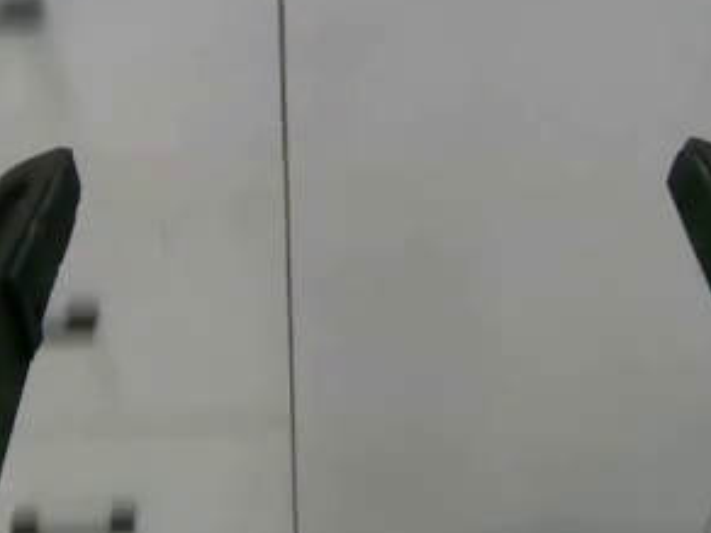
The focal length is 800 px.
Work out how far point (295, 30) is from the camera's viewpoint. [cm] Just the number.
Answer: 46.3
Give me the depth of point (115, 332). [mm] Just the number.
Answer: 561
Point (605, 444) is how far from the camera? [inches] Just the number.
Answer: 27.3
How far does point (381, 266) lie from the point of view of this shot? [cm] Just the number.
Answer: 56.3
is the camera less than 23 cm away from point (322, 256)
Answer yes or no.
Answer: no
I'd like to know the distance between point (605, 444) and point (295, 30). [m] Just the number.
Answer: 0.443
